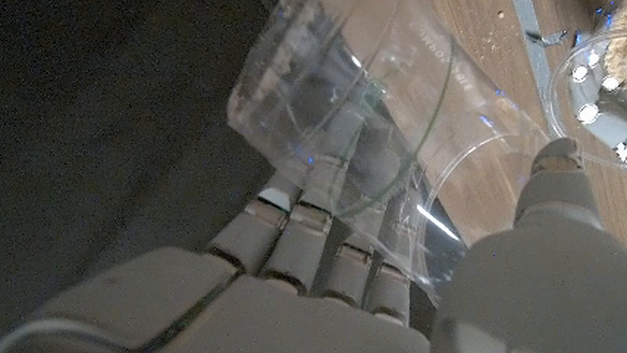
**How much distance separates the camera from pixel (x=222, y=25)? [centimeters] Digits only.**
46.0

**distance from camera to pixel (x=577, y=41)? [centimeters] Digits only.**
31.9

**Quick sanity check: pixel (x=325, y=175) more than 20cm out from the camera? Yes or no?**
no

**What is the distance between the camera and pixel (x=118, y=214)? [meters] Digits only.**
0.395

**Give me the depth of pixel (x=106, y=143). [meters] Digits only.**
0.395

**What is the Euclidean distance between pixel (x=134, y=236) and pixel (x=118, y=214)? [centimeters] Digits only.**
2.6

